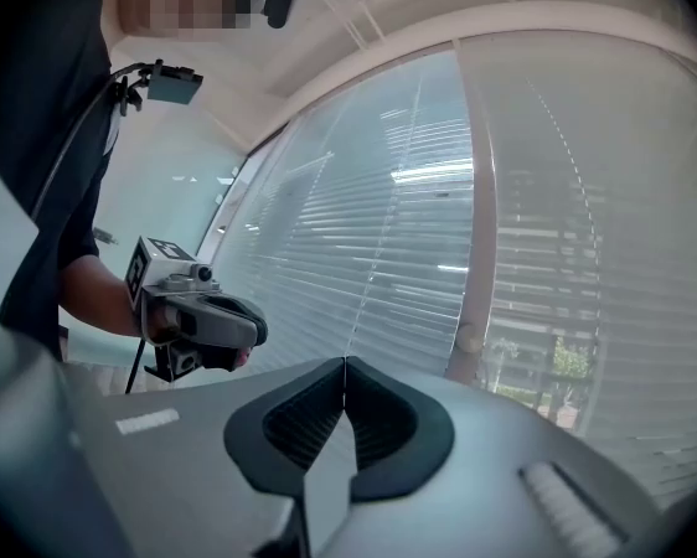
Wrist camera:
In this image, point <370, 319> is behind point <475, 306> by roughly 10.4 cm.
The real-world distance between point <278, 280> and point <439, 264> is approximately 38.0 cm.
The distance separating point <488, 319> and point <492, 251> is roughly 7.9 cm.
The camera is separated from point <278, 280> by 46.6 cm.
